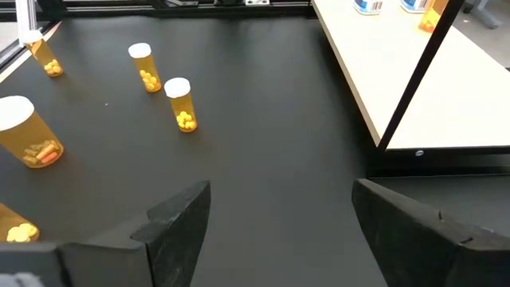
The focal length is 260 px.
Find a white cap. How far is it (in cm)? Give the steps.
Pixel: (178, 88)
Opposite edges: (164, 87), (190, 87)
Size in the image = 190 - 164 = 26 px
Actual size ~ 2.8 cm
Depth = focal length * actual size / size in the image = 260 * 2.8 / 26 = 28.0 cm
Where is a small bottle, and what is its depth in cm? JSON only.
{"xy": [33, 40], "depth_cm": 35.7}
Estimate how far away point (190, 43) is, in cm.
45.9
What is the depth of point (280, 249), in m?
0.221
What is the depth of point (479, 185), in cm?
26.1
